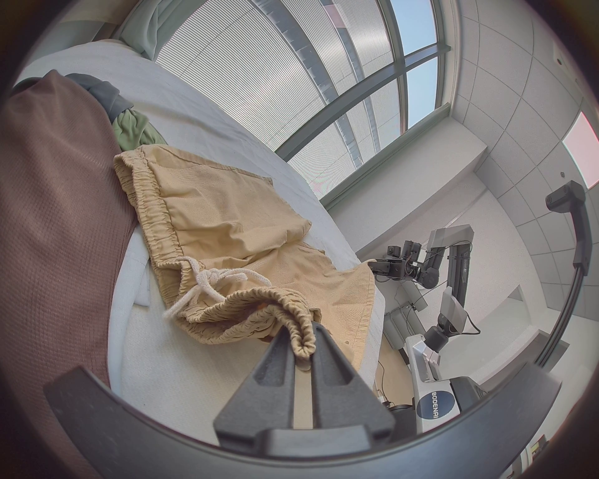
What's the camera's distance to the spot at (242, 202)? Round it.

29 centimetres

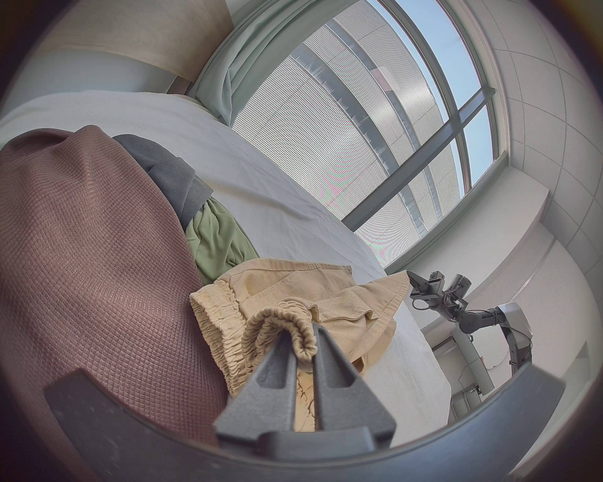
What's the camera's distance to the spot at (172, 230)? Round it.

11 centimetres

